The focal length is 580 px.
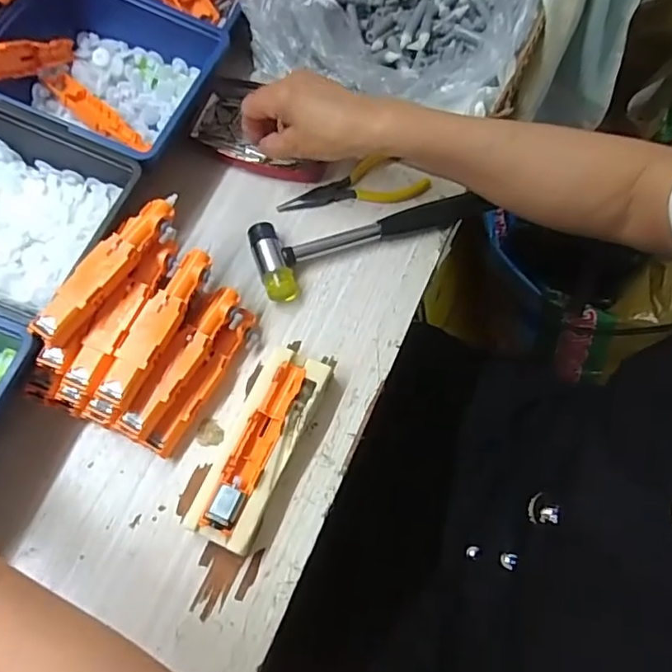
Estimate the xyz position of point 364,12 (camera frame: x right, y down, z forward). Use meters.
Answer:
(0.027, -0.301, 0.538)

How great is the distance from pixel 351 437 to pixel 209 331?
127 mm

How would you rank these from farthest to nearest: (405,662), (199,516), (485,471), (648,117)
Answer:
(648,117) → (485,471) → (405,662) → (199,516)

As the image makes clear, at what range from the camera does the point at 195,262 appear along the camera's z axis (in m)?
0.406

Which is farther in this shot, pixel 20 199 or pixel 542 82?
pixel 542 82

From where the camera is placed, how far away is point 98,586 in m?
0.377

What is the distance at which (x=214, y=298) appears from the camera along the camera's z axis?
41.8 centimetres

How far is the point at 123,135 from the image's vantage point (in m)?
0.469

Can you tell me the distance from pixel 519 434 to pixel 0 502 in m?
0.479

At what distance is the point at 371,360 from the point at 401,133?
0.167 m

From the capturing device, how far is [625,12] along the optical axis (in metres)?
0.474

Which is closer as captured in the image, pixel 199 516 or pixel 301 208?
pixel 199 516

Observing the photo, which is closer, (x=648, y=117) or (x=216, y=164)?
(x=216, y=164)

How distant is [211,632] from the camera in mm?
368

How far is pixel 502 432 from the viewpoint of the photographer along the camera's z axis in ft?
1.619

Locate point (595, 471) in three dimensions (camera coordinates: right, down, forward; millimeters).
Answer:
(140, 73, 310)

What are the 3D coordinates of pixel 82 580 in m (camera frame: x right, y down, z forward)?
(-0.167, 0.161, 0.379)

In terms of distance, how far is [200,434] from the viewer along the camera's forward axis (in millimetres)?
416

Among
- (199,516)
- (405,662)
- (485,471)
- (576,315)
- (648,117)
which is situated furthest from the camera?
(576,315)

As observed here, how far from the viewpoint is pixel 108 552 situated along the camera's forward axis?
0.385 metres

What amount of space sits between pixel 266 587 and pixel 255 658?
4.2 centimetres

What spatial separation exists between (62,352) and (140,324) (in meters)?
0.053

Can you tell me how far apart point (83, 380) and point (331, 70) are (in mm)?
322
